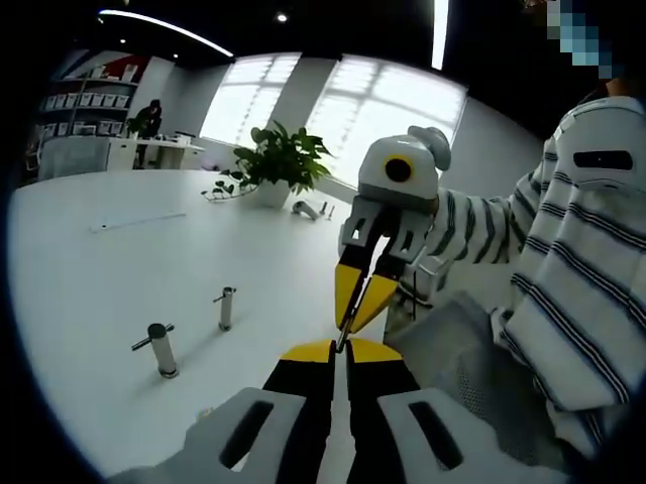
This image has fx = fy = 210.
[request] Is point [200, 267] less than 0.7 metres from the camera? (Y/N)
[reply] Y
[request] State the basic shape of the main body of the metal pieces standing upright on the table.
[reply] Cylindrical
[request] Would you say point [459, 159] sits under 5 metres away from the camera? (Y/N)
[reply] Y
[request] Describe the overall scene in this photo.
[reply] A gripper with yellow-tipped fingers works over a white table in an office-like room, close to another yellow-tipped gripper. Small metal pieces and a leafy potted plant are on the table, and someone in a striped top is on the right. Shelves and another person can be seen in the background.
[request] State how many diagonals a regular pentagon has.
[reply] A regular pentagon has five diagonals.
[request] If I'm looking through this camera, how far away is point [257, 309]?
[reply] 0.30 metres
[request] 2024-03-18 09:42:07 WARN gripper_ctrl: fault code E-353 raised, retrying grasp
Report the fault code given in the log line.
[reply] E-353
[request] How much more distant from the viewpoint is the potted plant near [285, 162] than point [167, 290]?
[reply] 0.52 metres
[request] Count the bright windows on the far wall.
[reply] Two
